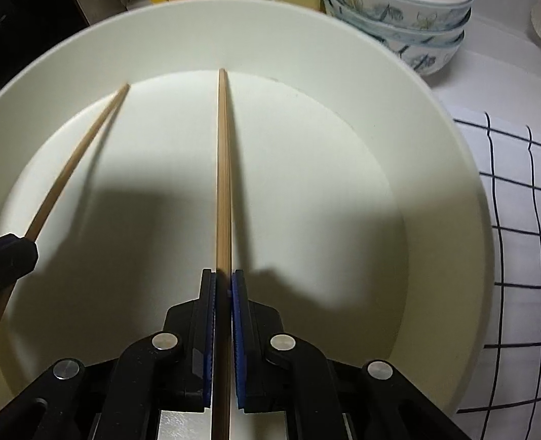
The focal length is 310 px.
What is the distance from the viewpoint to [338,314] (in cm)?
13.8

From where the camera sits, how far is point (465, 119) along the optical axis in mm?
194

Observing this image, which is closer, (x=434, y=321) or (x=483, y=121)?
(x=434, y=321)

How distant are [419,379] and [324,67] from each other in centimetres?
16.2

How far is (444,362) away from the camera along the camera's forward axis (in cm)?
8.6

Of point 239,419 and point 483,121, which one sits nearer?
point 239,419

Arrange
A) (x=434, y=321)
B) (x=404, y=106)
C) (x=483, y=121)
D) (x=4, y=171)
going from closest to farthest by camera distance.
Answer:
(x=434, y=321), (x=404, y=106), (x=4, y=171), (x=483, y=121)

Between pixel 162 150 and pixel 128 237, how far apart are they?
0.188 feet

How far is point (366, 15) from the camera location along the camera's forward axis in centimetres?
16.7

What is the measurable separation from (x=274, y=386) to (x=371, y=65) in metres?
0.14

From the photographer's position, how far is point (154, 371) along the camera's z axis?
59 millimetres

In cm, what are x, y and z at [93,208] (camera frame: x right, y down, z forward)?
(-10.4, -0.6, 16.3)

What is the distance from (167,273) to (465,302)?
0.433ft

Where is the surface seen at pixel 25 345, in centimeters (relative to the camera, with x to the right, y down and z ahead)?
(-13.8, 7.6, 12.8)

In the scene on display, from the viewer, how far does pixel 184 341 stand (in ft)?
0.24

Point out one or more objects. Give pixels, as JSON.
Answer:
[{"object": "black grid", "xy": [539, 178]}]

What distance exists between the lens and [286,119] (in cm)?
18.3

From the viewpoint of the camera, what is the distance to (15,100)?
5.92 inches
